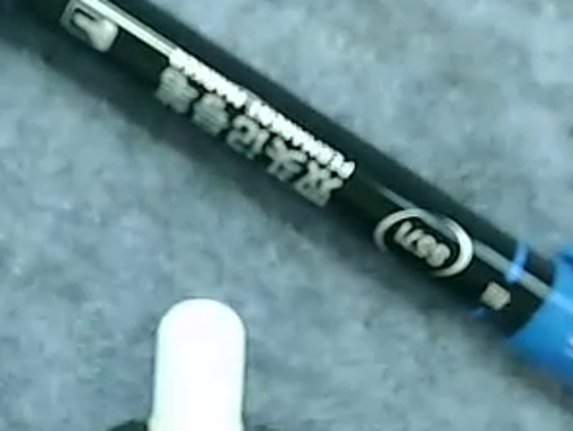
depth of the white pen located at x=195, y=404
Answer: The white pen located at x=195, y=404 appears at a camera distance of 10.9 cm.
Depth estimate for the marker located at x=277, y=139, please.
Answer: Looking through the camera, the marker located at x=277, y=139 is about 10.2 cm away.
How far away does the spot at pixel x=534, y=324 sit from the point where this was shot?
Answer: The spot at pixel x=534, y=324 appears at a camera distance of 10.6 cm.
What's the camera's distance to the spot at pixel x=476, y=418?
Answer: The estimated depth of the spot at pixel x=476, y=418 from the camera is 11.7 cm.
From the camera, how far is the spot at pixel x=266, y=297?
Answer: The spot at pixel x=266, y=297 sits 11.4 cm from the camera.
What's the depth of the spot at pixel x=114, y=402 in this frame?
Answer: The camera is separated from the spot at pixel x=114, y=402 by 11.5 cm.
Quick one: depth of the spot at pixel x=143, y=236?
Answer: The distance between the lens and the spot at pixel x=143, y=236 is 11.3 cm.
